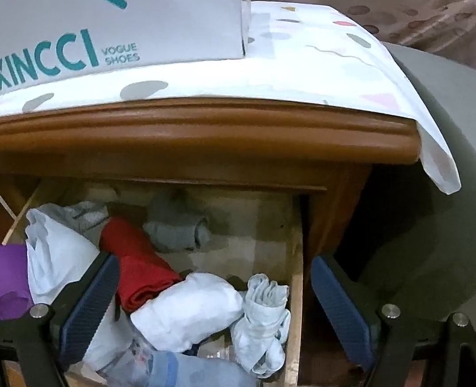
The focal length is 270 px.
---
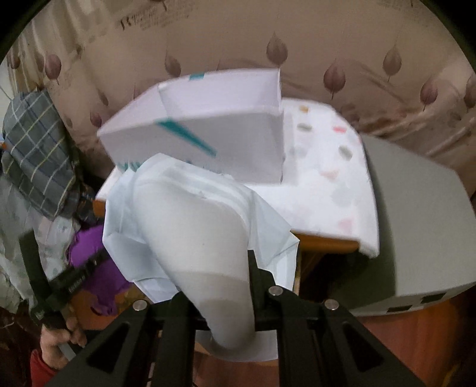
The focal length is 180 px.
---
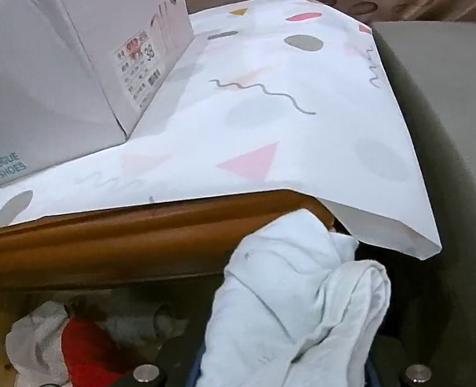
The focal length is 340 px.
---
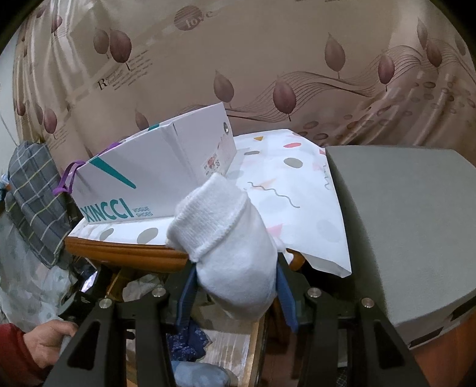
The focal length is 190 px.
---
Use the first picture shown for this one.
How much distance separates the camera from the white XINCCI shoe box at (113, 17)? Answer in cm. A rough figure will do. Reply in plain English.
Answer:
Looks like 16 cm.
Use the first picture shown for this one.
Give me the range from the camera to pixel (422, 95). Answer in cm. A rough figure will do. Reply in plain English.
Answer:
24 cm from the camera.
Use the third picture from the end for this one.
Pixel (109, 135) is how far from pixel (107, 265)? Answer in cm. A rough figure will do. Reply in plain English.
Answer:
I get 21 cm.
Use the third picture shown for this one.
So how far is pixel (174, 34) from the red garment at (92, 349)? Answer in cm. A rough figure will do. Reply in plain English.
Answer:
About 31 cm.
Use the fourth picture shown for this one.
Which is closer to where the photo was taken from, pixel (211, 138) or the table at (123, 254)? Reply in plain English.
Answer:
The table at (123, 254) is the nearer one.
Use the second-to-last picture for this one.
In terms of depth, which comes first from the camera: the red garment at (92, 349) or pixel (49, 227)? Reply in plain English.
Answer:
Looks like pixel (49, 227).
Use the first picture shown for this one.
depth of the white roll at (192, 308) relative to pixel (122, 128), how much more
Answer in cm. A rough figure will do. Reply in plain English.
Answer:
Just about 7 cm.
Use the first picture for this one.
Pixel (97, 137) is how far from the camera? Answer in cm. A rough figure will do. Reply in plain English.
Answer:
I'd say 15 cm.
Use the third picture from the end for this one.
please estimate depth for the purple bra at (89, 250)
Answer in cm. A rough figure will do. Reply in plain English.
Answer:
Roughly 23 cm.
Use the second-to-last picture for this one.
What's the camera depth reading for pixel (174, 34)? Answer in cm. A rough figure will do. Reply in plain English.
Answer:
It's roughly 30 cm from the lens.
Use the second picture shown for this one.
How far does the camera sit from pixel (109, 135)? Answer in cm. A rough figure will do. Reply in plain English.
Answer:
21 cm from the camera.
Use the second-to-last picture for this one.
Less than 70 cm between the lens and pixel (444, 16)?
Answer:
yes
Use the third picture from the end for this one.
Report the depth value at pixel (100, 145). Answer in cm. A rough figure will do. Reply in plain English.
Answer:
Looks like 64 cm.
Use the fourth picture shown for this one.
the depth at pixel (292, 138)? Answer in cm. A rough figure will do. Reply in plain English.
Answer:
Roughly 38 cm from the viewpoint.
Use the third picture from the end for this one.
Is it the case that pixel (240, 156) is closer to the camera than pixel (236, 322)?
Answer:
no
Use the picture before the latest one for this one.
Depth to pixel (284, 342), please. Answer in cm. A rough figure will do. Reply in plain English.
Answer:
That's 9 cm.
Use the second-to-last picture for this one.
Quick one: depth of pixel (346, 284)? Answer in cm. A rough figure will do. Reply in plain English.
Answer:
Its depth is about 10 cm.
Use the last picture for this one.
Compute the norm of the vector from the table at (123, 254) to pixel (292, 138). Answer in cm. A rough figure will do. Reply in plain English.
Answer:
My estimate is 38 cm.
